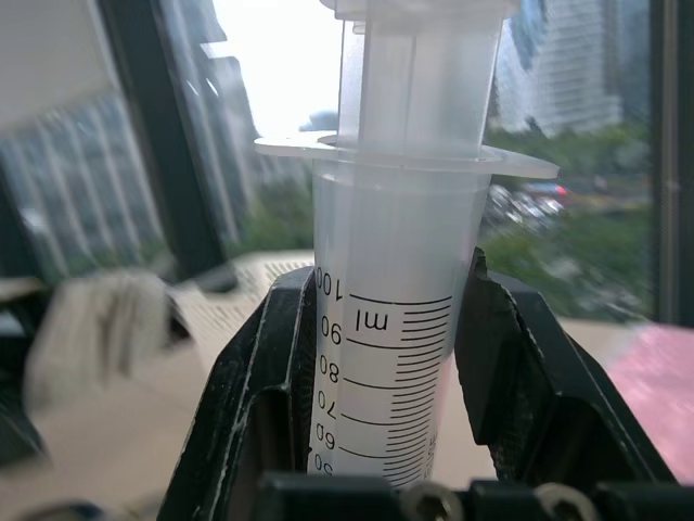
How far is the scale-marked syringe seen at (395, 358) from where the picture was taken? Reply in plain English. -> The camera is separated from the scale-marked syringe seen at (395, 358) by 8.6 centimeters.
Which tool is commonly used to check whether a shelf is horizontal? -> A spirit level
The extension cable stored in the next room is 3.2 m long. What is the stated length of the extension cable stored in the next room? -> The extension cable is stated to be 3.2 m long.
Say whether the spot at pixel (334, 405) sits closer to the lens than the spot at pixel (376, 36) does. Yes or no? -> no
Work out how far the spot at pixel (376, 36) is from the spot at pixel (338, 340). Reply in plain English. -> A string stretched from the spot at pixel (376, 36) to the spot at pixel (338, 340) would measure 5.7 centimeters.
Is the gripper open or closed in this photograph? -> The gripper is closed on an object, which keeps its jaws apart.
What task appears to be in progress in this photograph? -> Grasping or holding a large syringe
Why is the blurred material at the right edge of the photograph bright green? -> It is pink, not green.
how far between the spot at pixel (541, 424) and the scale-marked syringe seen at (395, 358)
Reply in plain English. -> From the spot at pixel (541, 424) to the scale-marked syringe seen at (395, 358) it is 3.1 centimeters.
